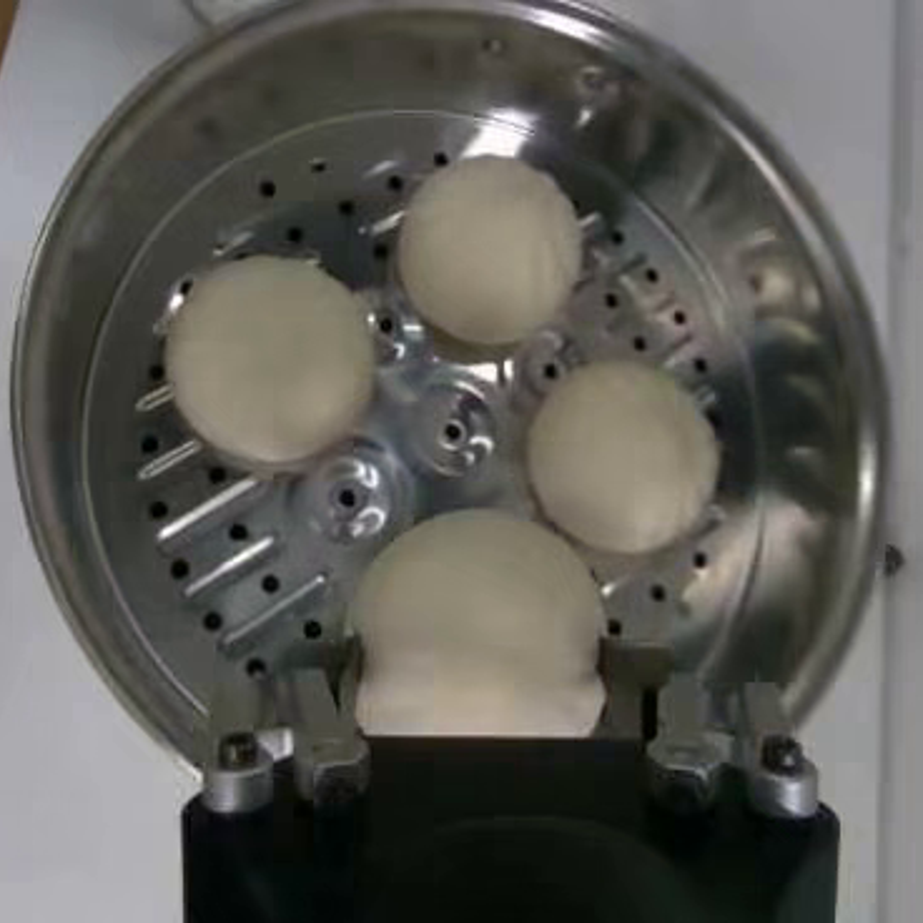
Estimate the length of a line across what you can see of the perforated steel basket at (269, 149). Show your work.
True span ≈ 29.1 cm
Edges: (14, 391), (873, 338)
Apparent span = √((873 - 14)² + (391 - 338)²) = 861 px
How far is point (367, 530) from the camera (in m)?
0.320
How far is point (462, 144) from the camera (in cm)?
35.9
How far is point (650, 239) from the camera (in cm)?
36.7
